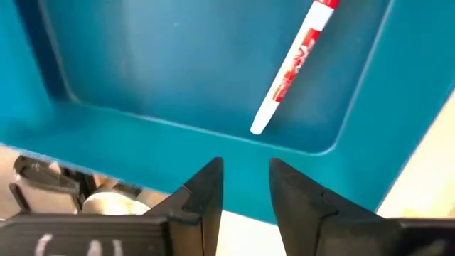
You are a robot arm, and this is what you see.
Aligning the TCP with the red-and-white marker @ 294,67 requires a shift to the right.
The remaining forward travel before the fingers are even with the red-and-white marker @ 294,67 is 4.6 centimetres.
